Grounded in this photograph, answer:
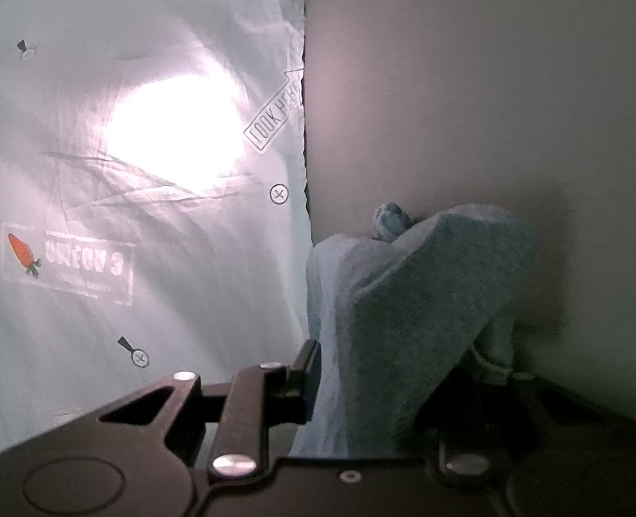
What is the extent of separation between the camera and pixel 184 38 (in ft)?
1.599

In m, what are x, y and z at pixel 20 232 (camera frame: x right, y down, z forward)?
(-0.428, -0.034, 0.449)

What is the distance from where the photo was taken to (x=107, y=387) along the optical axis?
0.500m

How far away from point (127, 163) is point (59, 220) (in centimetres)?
12.7

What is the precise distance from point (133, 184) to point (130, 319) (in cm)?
18.3

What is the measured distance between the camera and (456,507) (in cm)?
4.6

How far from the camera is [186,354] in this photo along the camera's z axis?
53.2 centimetres

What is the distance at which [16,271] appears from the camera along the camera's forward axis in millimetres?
452

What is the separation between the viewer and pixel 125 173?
489 millimetres

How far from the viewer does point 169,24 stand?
47.7 cm

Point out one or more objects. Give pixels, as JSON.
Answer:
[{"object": "blue-grey knit garment", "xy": [421, 286]}]

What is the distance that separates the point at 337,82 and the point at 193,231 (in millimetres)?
273

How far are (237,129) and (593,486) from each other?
56.1cm

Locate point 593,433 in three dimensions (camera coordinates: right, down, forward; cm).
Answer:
(5.2, 3.4, 5.7)

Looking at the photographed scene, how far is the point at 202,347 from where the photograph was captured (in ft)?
1.769
